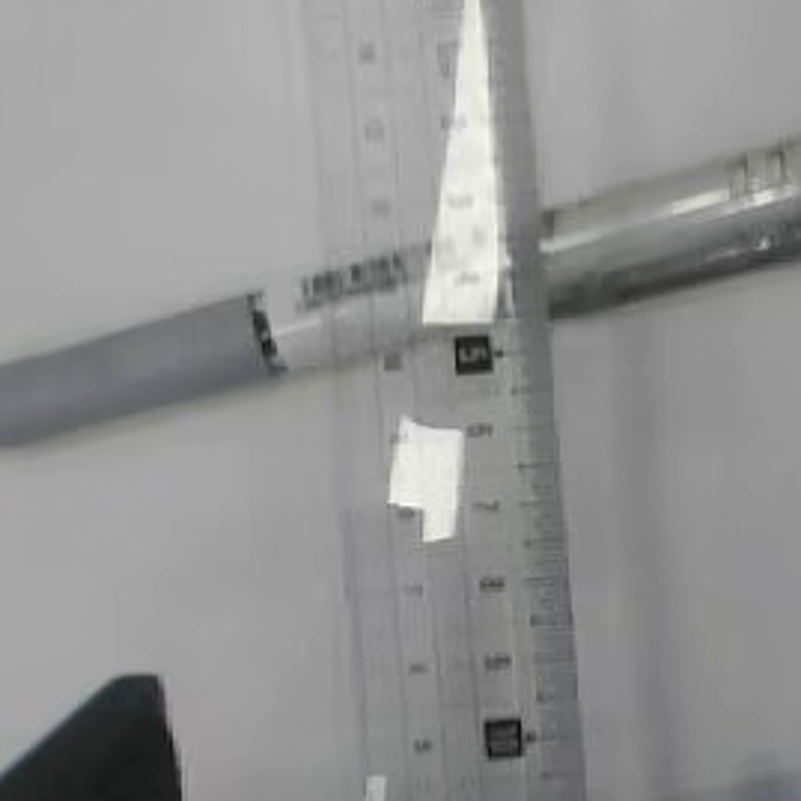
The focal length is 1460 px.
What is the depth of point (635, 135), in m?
0.203
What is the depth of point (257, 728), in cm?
20.4
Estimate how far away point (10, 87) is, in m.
0.204
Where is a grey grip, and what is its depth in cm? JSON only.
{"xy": [206, 349], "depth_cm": 19.5}
